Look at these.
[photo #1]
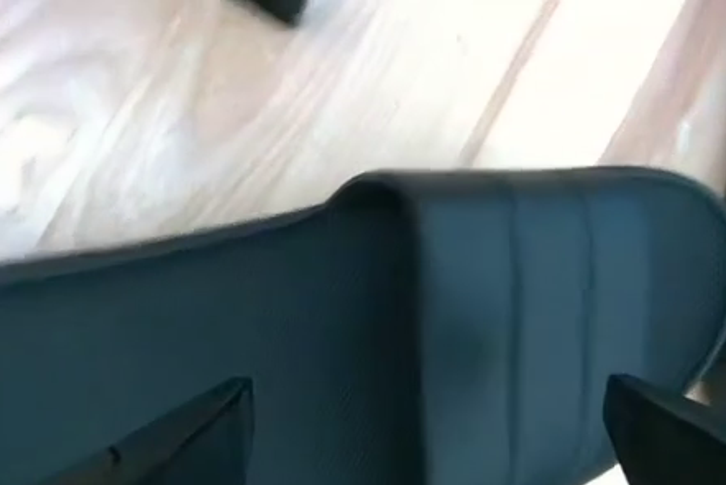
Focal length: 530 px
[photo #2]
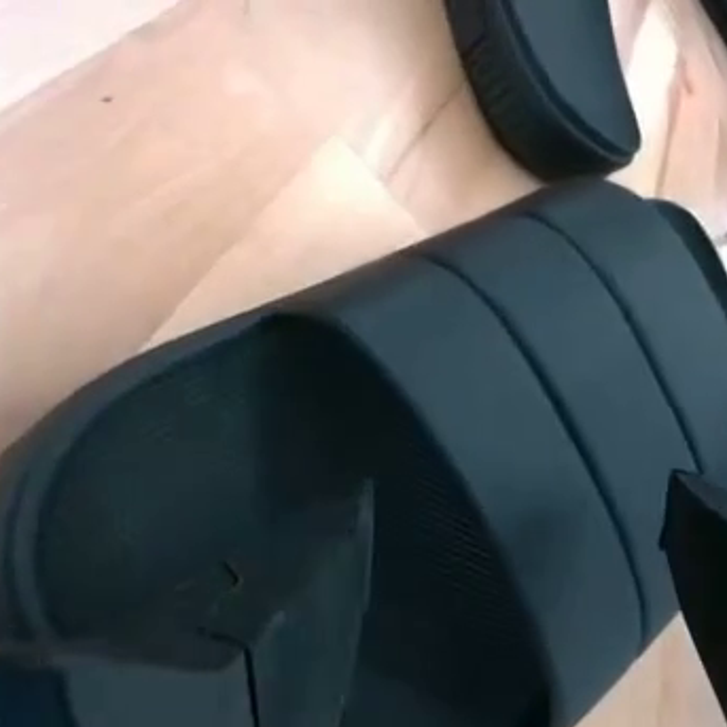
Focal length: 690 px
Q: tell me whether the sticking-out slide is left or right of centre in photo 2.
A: right
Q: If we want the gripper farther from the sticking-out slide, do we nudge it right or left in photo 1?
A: right
